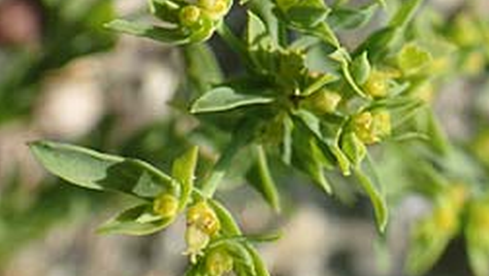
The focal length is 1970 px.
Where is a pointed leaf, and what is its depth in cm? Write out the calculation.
Position in the image: (103, 170)
Endpoints: (33, 152), (177, 189)
Apparent size = sqrt((177 - 33)^2 + (189 - 152)^2) = 149 px
True size ≈ 1.1 cm
Distance from the camera = focal length * true size / apparent size = 1970 * 1.1 / 149 = 14.5 cm
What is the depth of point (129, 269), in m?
0.255
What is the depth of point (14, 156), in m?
0.245
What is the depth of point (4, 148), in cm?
24.4
